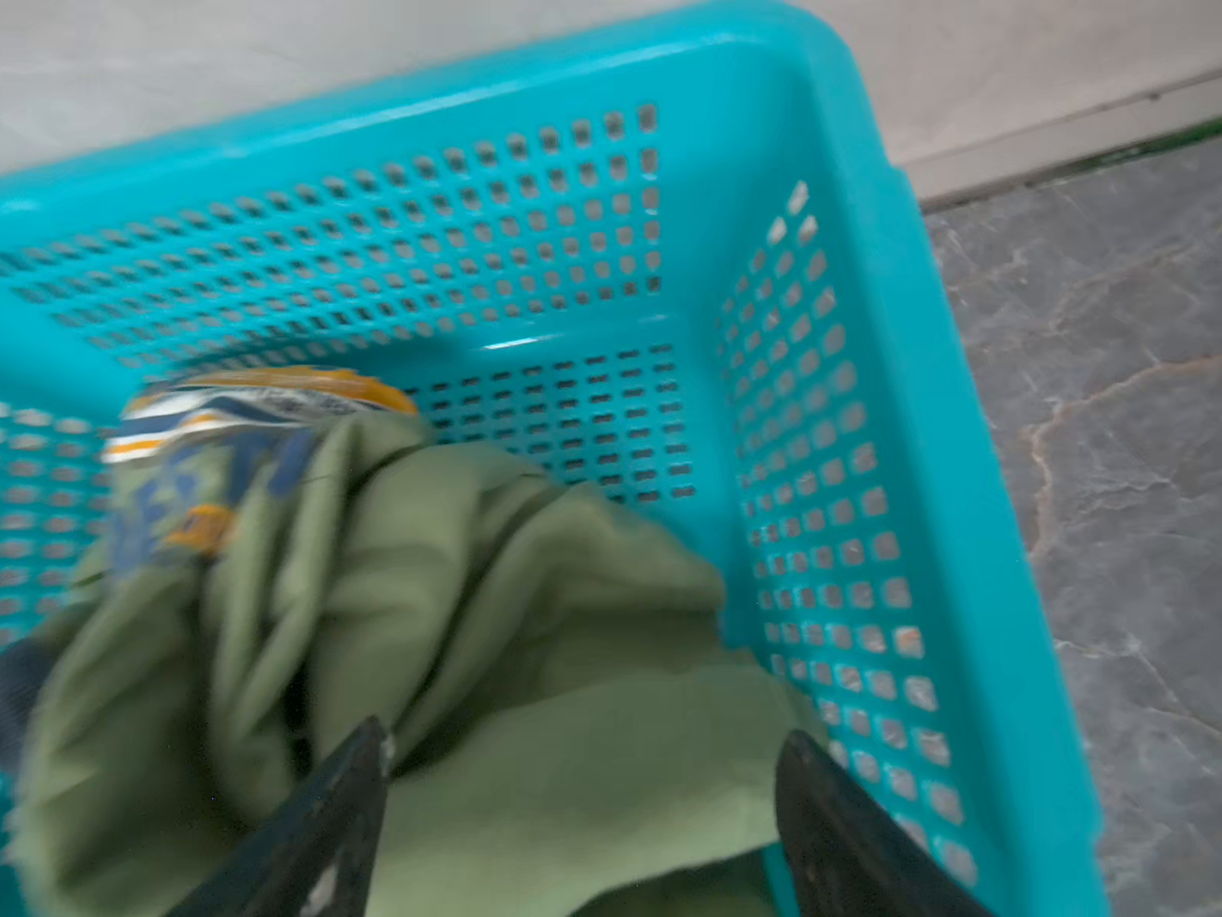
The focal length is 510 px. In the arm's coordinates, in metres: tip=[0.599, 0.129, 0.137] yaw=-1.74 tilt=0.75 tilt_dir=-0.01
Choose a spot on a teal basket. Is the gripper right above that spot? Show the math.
Teal basket: at (600, 234)
Where the gripper would land: (621, 675)
Error right in the image ≈ -0.001 m
Error up in the image ≈ 0.156 m
Image right, in the arm's axes = (cos(yaw), sin(yaw)) = (cos(-1.74), sin(-1.74)) = (-0.168, -0.986)
Image up, in the arm's axes = (-sin(yaw), cos(yaw)) = (0.986, -0.168)
Move = error right × image right + error up × image up = -0.001 × (-0.168, -0.986) + 0.156 × (0.986, -0.168) = (0.154, -0.025) m
Goal = tip + move = (0.599, 0.129) + (0.154, -0.025) = (0.753, 0.104) m
Length of the move = √(0.154² + (-0.025)²) = 0.156 m
Lined up (within 0.02 m)? 0.156 ≥ 0.02, so no
